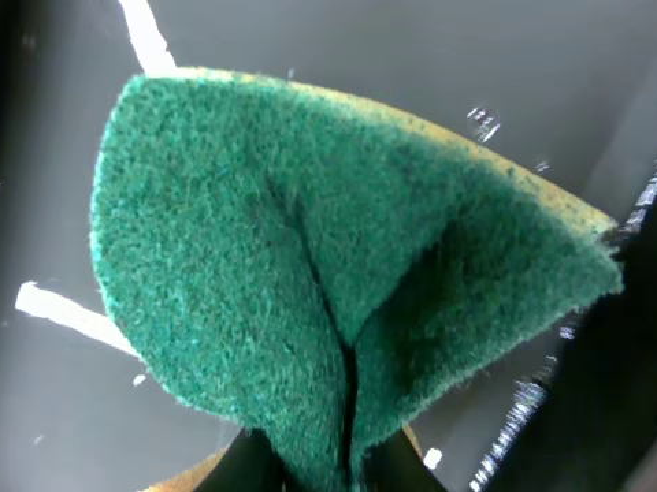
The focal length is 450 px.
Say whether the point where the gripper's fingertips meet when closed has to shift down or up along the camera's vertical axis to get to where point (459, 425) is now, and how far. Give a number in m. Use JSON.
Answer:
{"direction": "down", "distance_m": 0.025}

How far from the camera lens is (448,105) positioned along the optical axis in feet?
0.385

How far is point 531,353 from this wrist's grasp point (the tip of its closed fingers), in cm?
7.7

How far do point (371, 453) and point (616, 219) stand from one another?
0.346ft

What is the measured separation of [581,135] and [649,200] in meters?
0.027

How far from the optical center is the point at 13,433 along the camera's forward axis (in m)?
0.144

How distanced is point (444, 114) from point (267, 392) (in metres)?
0.085

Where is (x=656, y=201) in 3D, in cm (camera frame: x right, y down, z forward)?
(9.0, -1.2, 12.1)

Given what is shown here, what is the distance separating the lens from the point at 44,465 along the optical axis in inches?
5.82

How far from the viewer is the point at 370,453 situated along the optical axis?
0.065 meters

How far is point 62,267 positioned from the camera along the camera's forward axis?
4.99 inches

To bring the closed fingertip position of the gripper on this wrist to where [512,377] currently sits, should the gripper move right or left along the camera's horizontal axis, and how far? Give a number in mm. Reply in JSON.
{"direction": "right", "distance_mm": 60}

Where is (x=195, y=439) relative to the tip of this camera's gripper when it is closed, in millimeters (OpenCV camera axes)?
(-42, 30, 50)

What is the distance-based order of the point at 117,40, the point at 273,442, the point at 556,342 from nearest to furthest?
the point at 273,442 < the point at 117,40 < the point at 556,342

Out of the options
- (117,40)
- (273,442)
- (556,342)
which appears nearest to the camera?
(273,442)

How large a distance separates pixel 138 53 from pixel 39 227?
56mm

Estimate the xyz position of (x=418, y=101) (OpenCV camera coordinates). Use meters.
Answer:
(0.024, -0.038, 0.117)

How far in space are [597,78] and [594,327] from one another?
69mm

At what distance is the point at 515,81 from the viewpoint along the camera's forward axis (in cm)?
11.6

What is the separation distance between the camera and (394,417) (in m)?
0.071

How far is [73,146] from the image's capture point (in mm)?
117

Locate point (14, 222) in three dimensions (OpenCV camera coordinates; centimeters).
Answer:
(-8.8, -0.7, 12.2)

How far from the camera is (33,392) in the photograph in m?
0.139

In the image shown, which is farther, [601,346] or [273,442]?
[601,346]

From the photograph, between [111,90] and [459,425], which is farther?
[459,425]

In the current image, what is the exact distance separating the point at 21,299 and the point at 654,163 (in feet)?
0.609
